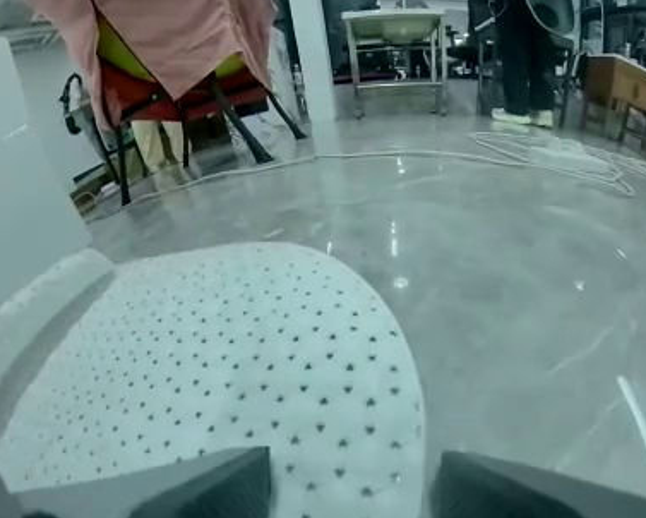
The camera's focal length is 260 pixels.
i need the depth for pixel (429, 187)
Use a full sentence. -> The range from the camera to pixel (429, 187) is 355 mm.
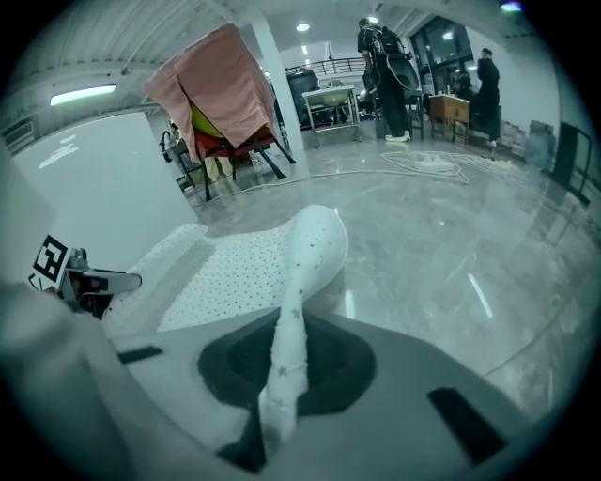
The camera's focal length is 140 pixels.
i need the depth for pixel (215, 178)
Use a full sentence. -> The range from the camera to pixel (215, 178) is 1863 mm.
